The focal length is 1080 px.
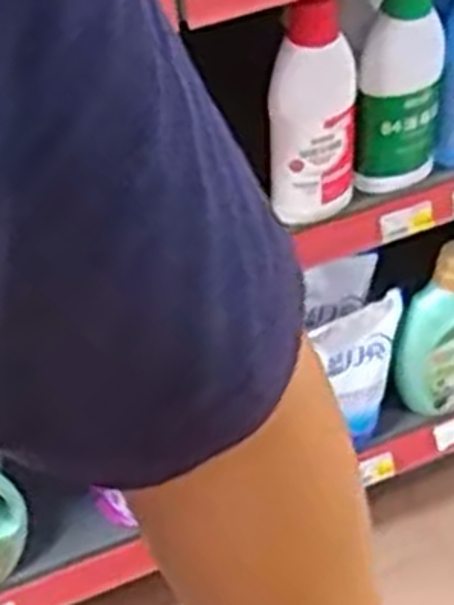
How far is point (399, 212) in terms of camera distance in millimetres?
1127

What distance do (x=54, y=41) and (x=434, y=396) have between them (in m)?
1.20

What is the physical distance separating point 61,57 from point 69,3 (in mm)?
11

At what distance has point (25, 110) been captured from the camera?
0.21 metres

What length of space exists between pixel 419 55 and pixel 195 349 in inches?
32.32

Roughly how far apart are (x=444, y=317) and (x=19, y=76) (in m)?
1.13

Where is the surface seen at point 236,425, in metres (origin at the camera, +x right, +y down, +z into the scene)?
(0.003, 0.033, 0.299)

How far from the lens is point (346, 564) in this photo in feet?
1.25

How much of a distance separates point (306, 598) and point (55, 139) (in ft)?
0.73

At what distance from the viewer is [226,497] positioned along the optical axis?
37.2 centimetres

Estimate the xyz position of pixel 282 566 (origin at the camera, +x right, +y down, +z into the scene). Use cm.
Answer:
(1.9, 8.9, 37.9)

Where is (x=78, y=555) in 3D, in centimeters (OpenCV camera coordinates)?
(-17.3, 29.1, 127.6)

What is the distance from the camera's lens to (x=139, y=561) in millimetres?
1286

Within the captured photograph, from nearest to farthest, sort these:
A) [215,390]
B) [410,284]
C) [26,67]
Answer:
[26,67], [215,390], [410,284]

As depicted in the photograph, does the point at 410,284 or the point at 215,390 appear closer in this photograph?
the point at 215,390

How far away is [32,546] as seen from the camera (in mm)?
1268

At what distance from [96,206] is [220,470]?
0.518 feet

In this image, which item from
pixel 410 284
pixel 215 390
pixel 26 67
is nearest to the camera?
pixel 26 67

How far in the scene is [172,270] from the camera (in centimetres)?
25.4

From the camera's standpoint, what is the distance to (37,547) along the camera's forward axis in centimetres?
126.8

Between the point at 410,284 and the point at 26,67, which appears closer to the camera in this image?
the point at 26,67

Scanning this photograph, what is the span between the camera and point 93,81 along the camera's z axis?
0.22 m
